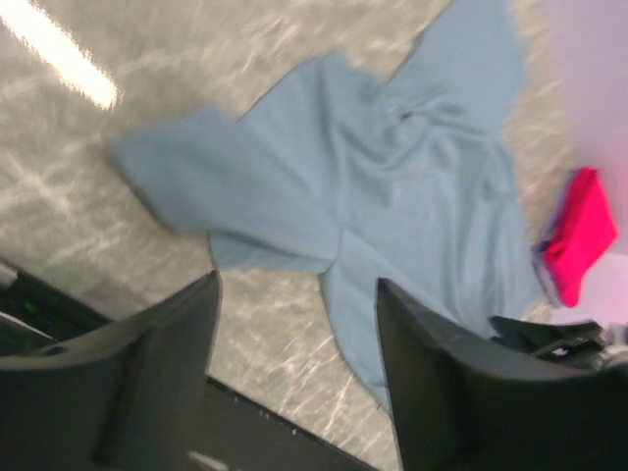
farther from viewpoint the surface at (48,147) vs the surface at (109,354) ... The surface at (48,147)
direct distance the surface at (486,180)–the surface at (109,354) ... 0.614 meters
depth reading for the surface at (420,55) ... 0.455 meters
viewer distance to the surface at (486,180) ... 0.592 meters
camera-to-surface at (406,109) distance ... 0.458 meters
